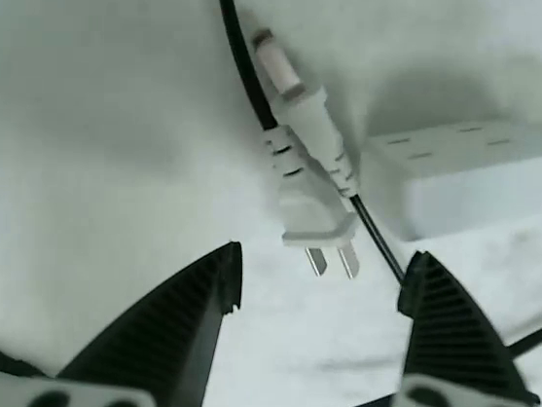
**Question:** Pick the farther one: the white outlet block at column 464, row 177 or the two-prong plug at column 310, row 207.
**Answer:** two-prong plug

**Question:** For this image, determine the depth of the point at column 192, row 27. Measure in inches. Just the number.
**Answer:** 4.9

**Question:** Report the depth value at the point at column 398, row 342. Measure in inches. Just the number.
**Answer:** 6.8

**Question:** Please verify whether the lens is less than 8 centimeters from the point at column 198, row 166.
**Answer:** Nope

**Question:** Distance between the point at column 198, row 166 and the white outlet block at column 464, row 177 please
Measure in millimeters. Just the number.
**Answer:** 79

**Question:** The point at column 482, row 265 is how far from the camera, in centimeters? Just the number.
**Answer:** 15.8

